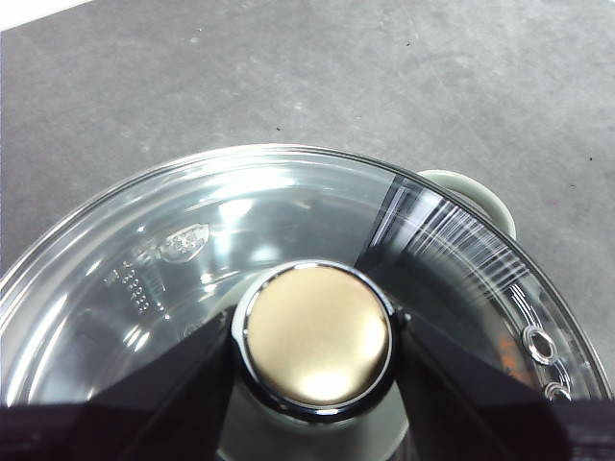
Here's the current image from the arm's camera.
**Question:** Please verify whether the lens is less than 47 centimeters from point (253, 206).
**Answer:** yes

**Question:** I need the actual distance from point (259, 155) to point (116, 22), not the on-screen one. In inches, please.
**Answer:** About 15.5 inches apart.

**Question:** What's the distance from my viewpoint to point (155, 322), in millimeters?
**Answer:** 196 millimeters or so.

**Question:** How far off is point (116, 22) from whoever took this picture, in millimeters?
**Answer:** Close to 483 millimeters.

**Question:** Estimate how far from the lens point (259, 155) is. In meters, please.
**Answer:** It's about 0.201 meters away.

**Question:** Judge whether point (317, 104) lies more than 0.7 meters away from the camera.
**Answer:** no

